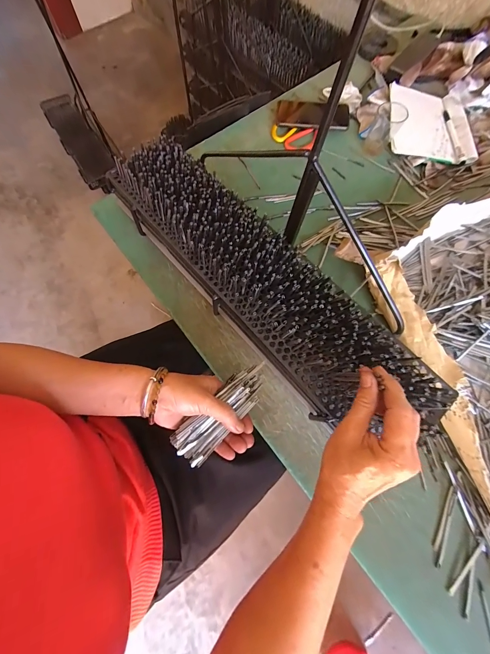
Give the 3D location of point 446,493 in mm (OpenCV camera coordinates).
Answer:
(270, 222, 433)

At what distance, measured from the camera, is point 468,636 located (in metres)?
0.396

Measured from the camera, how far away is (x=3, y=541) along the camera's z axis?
19.1 centimetres

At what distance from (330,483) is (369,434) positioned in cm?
5.7

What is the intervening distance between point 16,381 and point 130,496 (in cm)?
19.6

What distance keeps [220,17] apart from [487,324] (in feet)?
3.784

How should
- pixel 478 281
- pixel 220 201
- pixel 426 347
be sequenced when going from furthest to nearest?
pixel 478 281
pixel 426 347
pixel 220 201

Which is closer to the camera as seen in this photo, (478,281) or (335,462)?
(335,462)

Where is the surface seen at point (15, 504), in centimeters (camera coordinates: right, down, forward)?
(-17.7, 13.2, 20.9)

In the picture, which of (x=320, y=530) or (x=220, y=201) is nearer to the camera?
(x=320, y=530)

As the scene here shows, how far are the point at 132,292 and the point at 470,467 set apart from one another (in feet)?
3.614

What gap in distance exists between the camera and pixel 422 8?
0.763 meters

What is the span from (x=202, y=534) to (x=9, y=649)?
293 mm

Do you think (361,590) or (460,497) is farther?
(361,590)

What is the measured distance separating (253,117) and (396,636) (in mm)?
1459

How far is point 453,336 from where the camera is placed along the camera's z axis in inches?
18.91

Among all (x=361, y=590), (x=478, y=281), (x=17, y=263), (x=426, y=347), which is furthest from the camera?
(x=17, y=263)

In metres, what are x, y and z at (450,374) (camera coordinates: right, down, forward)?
(0.291, 0.062, 0.437)

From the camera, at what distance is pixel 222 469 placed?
0.455 metres

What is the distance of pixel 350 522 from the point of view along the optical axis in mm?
279

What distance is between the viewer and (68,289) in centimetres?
113.3

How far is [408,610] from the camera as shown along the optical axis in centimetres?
40.2

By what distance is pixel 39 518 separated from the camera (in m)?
0.221
